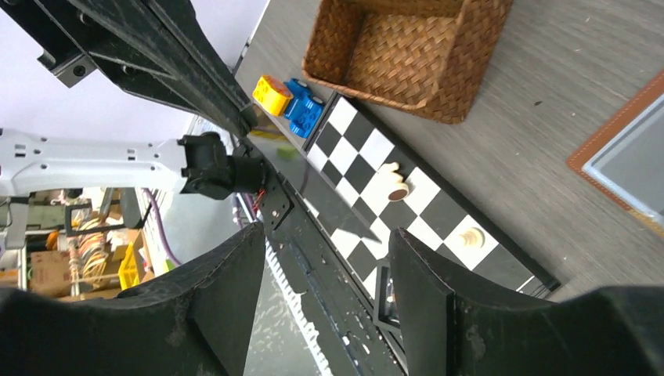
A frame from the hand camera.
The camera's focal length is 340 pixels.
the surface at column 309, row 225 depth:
51 centimeters
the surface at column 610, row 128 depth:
26 centimeters
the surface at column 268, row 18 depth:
61 centimeters
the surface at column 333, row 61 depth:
44 centimeters
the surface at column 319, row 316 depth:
48 centimeters
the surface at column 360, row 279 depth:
39 centimeters
